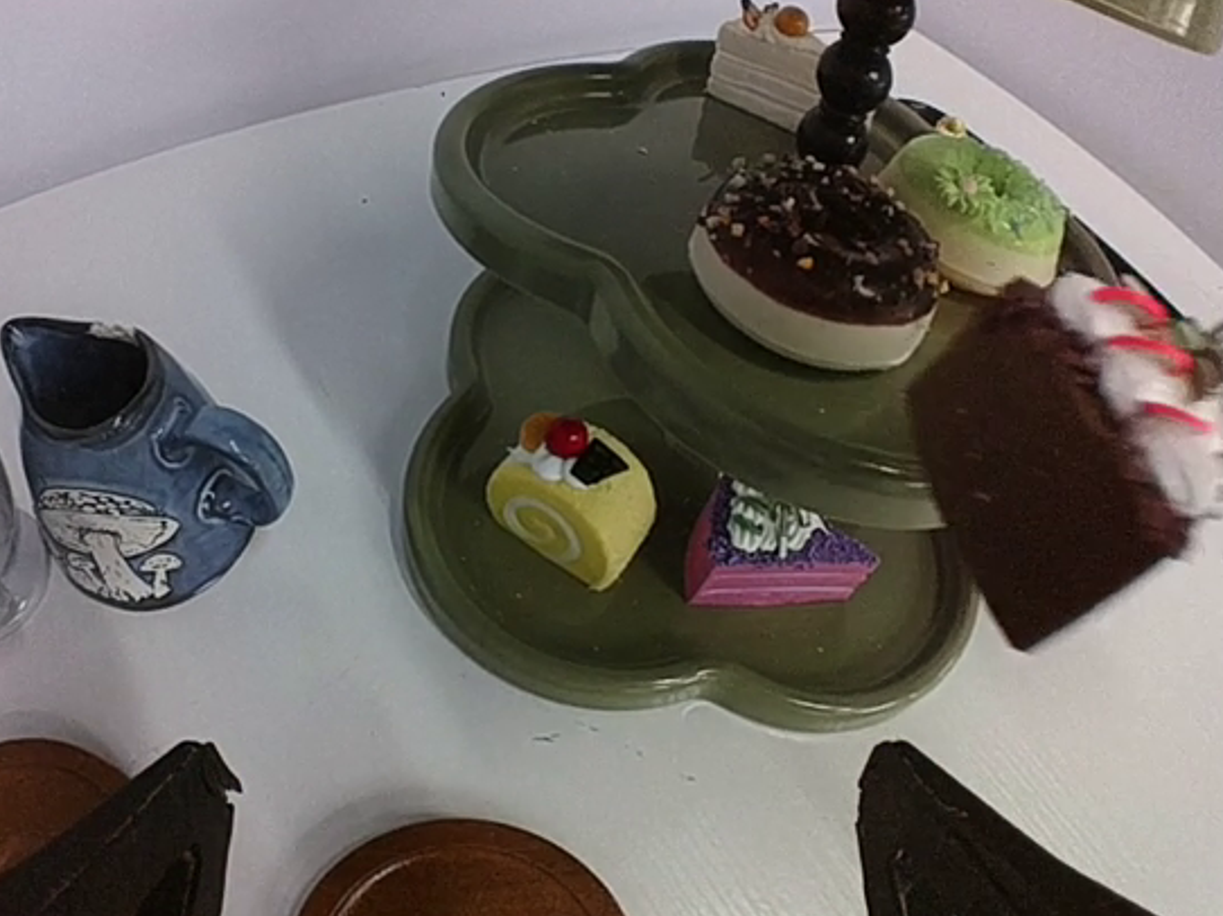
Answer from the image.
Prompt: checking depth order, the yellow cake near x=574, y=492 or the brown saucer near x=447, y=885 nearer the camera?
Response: brown saucer

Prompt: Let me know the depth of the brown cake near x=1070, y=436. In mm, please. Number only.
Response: 89

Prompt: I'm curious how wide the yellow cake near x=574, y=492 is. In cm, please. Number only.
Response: 5.5

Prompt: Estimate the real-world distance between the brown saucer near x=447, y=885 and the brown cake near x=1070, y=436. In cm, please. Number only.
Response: 21.8

